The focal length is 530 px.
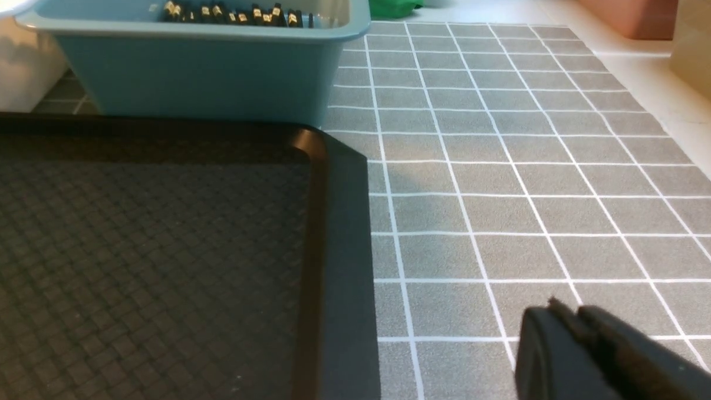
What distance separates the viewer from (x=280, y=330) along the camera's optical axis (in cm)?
26.9

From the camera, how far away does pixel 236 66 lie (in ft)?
1.27

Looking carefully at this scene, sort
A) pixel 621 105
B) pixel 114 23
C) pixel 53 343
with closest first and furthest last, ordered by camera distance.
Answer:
pixel 53 343, pixel 114 23, pixel 621 105

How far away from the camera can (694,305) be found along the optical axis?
1.008 ft

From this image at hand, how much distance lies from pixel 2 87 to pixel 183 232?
0.22m

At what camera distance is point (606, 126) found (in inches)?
19.16

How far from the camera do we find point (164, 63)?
0.38m

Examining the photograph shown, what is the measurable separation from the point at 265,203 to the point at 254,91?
0.10m

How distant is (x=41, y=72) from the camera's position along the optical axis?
0.45 meters

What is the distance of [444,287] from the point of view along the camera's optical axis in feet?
1.00

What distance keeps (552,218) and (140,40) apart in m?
0.30

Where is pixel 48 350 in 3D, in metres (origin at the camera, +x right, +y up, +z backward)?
(-0.139, -0.068, -0.247)

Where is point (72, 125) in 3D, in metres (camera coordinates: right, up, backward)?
(-0.204, 0.054, -0.395)

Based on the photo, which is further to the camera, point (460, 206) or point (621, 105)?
point (621, 105)

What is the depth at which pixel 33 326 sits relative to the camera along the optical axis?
25.7 cm

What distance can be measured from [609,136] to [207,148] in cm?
34.2

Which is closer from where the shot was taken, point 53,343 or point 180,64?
point 53,343

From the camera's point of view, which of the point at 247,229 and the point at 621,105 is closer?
the point at 247,229

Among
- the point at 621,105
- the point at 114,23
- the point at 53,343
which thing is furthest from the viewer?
the point at 621,105

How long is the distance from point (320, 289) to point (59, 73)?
350mm

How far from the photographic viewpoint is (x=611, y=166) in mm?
429

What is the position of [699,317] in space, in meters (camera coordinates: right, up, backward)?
(0.195, -0.067, -0.299)

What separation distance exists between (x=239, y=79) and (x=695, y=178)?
36.6 cm
